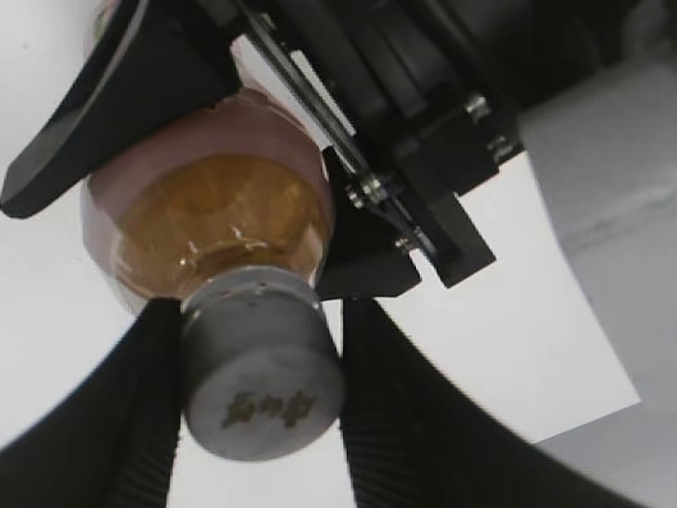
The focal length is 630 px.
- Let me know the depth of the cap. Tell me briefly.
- 10.4 centimetres, roughly.
